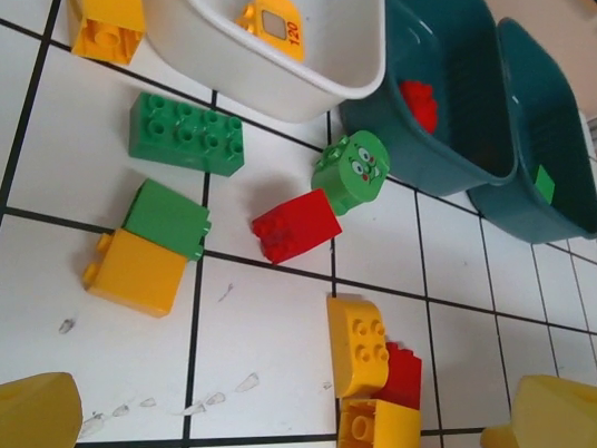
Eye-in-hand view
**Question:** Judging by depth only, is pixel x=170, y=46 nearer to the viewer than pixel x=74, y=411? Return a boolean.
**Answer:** False

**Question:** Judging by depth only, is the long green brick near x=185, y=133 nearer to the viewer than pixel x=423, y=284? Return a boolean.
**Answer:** True

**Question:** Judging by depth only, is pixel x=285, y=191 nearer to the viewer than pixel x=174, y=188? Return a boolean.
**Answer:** False

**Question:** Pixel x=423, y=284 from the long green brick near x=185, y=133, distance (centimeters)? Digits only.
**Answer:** 22.7

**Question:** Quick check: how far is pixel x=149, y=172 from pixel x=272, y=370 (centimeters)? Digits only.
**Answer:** 13.4

